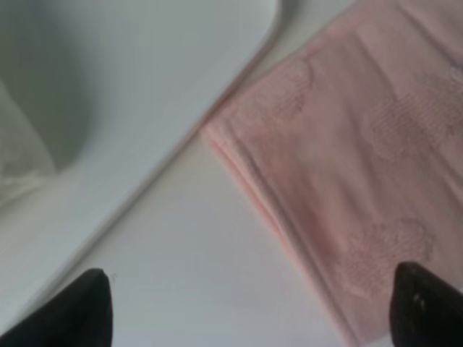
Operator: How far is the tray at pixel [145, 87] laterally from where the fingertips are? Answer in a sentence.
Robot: The off-center distance of the tray at pixel [145, 87] from the gripper centerline is 5.0 centimeters left.
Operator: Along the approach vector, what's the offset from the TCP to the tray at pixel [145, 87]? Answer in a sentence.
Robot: Along the gripper's pointing direction, the tray at pixel [145, 87] lies ahead of the fingertips by 13.0 centimeters.
